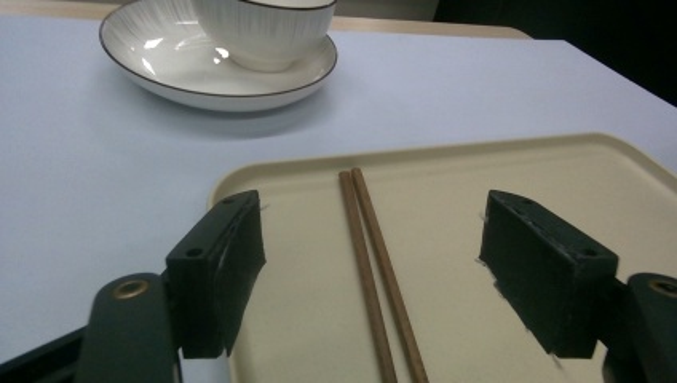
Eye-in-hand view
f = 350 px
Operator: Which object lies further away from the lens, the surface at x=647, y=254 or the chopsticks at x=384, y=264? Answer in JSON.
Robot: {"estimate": "surface at x=647, y=254"}
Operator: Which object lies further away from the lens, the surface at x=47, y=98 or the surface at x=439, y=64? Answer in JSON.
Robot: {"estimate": "surface at x=439, y=64"}
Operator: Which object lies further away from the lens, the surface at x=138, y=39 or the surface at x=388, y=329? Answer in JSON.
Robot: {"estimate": "surface at x=138, y=39"}
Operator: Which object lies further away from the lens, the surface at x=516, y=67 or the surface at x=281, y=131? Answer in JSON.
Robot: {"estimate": "surface at x=516, y=67"}
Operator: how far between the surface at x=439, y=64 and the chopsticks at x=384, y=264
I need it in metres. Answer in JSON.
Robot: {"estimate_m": 0.297}
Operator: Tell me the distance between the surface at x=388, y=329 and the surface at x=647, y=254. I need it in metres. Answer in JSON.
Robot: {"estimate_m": 0.212}
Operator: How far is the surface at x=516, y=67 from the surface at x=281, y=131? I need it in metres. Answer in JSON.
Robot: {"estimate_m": 0.344}
